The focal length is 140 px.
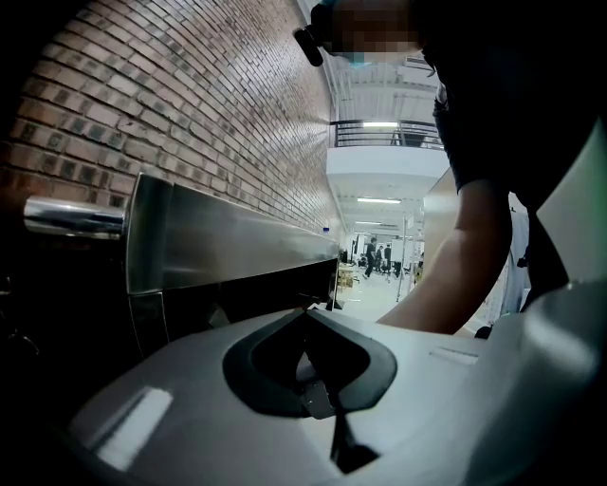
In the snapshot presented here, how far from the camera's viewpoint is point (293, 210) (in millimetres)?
1402

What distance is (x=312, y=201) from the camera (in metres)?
1.957

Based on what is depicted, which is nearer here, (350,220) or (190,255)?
(190,255)

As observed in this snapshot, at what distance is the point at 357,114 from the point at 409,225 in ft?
11.858

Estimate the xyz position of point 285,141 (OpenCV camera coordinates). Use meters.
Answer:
(-0.150, -0.878, 1.110)

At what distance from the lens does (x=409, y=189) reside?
2617mm

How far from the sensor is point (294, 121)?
1.201 metres

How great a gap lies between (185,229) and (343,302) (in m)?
3.184

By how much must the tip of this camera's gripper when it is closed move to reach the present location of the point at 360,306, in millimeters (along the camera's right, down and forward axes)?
(1162, 1257, 2536)

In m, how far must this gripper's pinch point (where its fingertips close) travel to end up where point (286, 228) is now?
0.146

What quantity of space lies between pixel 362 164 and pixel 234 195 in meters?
2.528

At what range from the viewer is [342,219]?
16.363ft

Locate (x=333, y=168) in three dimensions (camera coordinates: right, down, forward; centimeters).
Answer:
(58.1, -140.2, 254.5)

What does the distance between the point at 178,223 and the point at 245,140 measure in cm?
86.0

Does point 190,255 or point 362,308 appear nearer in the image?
point 190,255

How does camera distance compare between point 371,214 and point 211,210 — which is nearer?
point 211,210

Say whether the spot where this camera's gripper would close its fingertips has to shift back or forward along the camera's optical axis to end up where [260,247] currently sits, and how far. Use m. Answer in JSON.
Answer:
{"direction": "forward", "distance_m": 0.062}

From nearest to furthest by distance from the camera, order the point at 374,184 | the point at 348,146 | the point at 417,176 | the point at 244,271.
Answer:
the point at 244,271, the point at 417,176, the point at 348,146, the point at 374,184

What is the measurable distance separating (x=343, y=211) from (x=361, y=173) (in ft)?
7.753

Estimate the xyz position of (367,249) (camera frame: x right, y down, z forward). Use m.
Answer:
(2.221, 0.265, 4.690)

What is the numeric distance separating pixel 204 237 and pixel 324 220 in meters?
2.814

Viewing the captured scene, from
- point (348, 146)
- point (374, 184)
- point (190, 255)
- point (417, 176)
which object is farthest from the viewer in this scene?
point (374, 184)

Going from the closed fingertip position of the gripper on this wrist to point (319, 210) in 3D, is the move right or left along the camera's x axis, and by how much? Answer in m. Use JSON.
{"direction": "right", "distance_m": 0.259}

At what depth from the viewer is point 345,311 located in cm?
237.1

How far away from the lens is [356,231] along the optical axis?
505.8cm

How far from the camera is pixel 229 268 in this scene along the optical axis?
0.426ft

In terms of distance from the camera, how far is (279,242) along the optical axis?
0.211 m
